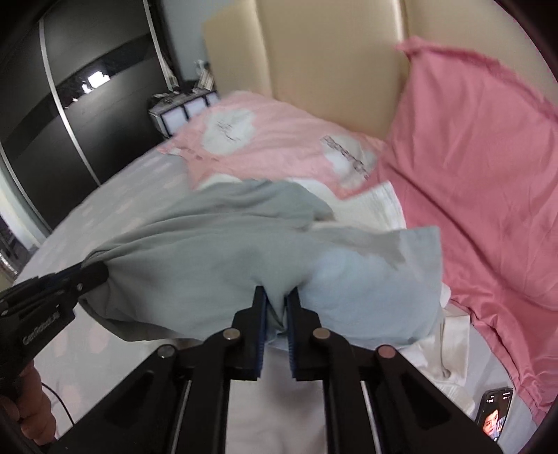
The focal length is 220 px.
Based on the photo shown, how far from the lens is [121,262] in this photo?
6.27 inches

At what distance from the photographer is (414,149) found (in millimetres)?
257

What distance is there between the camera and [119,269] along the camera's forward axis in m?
0.16

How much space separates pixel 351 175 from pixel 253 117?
1.095 ft

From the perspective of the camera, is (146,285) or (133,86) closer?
(146,285)

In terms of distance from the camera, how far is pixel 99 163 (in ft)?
3.78

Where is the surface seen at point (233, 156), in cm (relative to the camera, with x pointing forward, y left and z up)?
(46.0, 9.7, 18.2)

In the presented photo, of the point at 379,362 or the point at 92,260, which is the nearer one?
the point at 379,362

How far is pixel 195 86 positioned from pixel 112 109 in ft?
2.28

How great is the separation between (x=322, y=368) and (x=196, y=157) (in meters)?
0.59

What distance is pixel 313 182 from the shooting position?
0.38 m

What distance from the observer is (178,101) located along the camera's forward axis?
0.88 m

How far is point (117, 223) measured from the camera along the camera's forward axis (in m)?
0.49

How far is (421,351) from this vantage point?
19.6 centimetres

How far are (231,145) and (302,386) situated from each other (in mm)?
532

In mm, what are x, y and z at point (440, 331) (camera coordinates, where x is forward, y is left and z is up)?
(202, -220, -126)

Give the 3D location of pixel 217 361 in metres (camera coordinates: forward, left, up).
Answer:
(0.064, 0.020, -0.044)

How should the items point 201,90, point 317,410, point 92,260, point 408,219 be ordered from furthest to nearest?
point 201,90
point 408,219
point 317,410
point 92,260

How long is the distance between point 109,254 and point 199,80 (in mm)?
1300

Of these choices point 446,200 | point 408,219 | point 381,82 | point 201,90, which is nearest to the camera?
point 446,200

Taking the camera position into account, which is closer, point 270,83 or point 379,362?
point 379,362

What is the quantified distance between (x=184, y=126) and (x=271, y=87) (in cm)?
34.1

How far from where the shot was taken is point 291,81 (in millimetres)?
523
